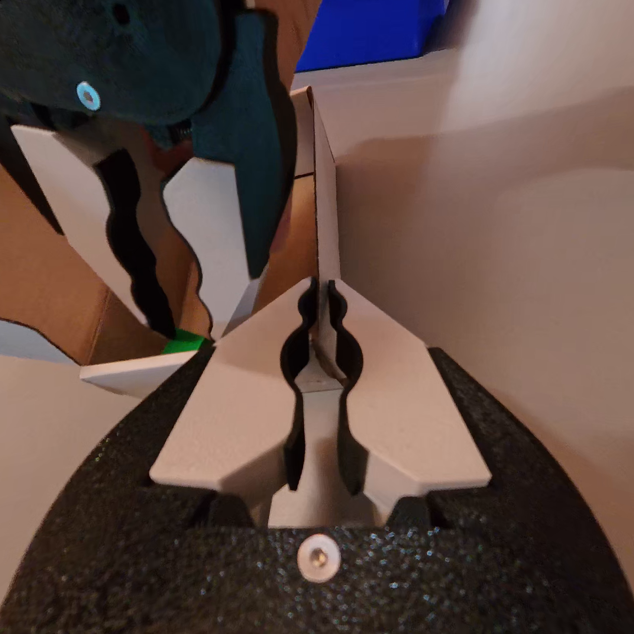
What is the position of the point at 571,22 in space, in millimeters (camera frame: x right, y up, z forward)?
(166, 192, 226)

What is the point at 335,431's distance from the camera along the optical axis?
0.16 m

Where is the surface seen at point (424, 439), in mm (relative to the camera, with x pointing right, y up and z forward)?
(22, -25, 71)

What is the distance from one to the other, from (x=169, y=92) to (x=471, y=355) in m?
0.14

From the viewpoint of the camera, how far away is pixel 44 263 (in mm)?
154

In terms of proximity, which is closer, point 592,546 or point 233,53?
point 592,546

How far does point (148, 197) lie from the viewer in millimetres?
156

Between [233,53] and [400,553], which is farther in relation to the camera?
[233,53]

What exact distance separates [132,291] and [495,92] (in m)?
0.24

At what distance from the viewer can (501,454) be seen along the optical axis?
6.8 centimetres

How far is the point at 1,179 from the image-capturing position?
0.510 feet

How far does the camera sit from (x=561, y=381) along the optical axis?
13.8 centimetres

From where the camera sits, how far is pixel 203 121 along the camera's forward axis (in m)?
0.09

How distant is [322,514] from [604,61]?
29.1 centimetres

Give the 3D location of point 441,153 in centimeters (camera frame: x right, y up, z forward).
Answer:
(7.6, 10.0, 21.2)

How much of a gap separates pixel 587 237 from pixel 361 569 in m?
0.18

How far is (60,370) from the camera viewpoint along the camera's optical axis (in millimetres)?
233

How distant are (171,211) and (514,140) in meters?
0.19

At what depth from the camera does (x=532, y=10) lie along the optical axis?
244 mm

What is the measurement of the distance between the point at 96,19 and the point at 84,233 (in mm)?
72
